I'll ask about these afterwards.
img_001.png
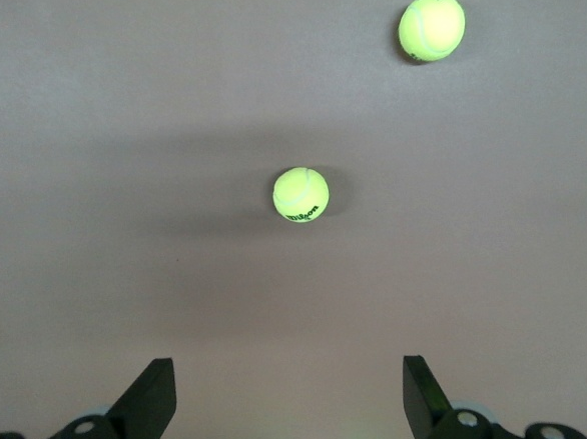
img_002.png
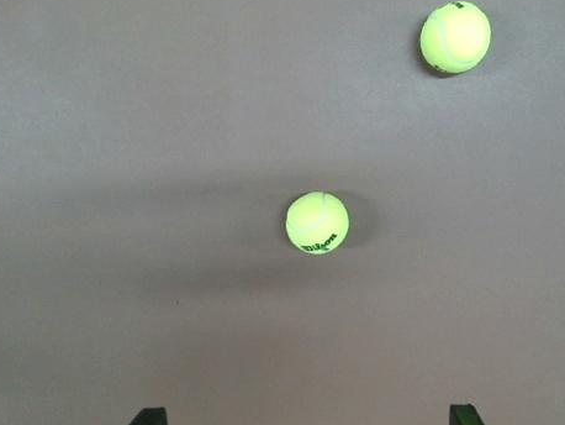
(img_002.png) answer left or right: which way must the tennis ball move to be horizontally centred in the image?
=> left
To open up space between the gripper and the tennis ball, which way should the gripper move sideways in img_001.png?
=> left
